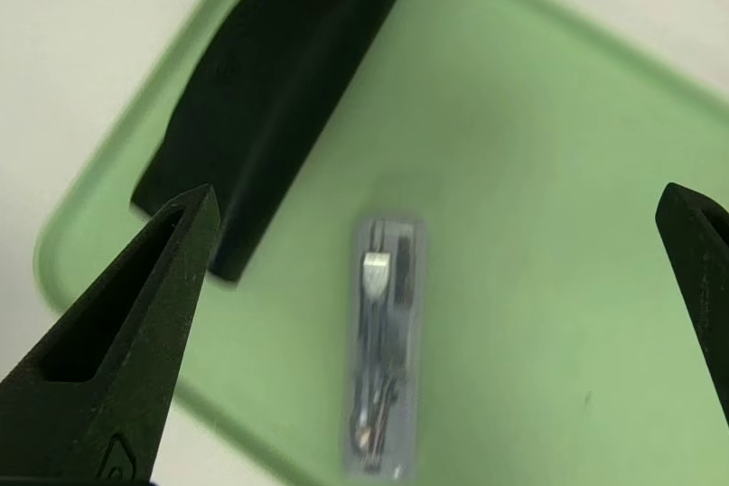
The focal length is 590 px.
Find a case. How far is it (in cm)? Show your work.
Location: (384, 343)
Edge pixels: (378, 477), (392, 217)
Size in the image = √((392 − 378)² + (477 − 217)²) = 260 px
Physical size ≈ 12.4 cm
Depth = focal length × physical size / size in the image = 590 × 12.4 / 260 = 28.1 cm
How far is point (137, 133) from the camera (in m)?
0.310
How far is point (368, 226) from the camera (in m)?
0.290
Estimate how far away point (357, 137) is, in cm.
30.3
